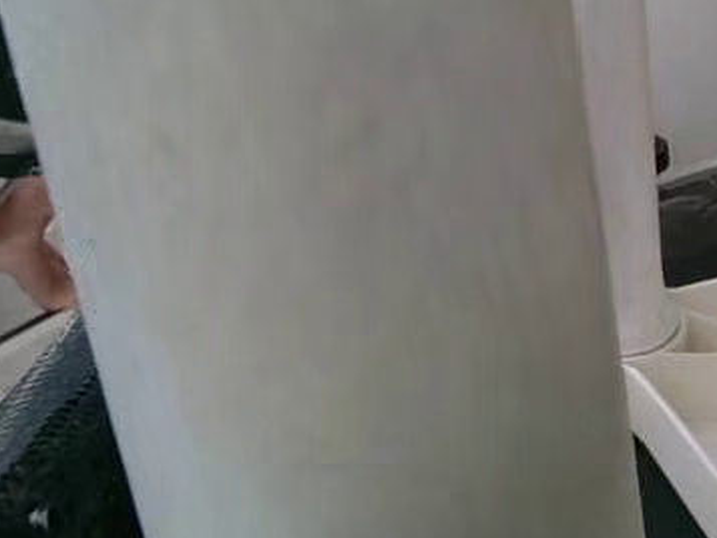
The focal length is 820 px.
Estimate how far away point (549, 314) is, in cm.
5.9
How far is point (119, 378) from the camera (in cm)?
6.0
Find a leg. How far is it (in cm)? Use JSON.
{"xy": [312, 193], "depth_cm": 5.4}
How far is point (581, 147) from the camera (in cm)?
6.2
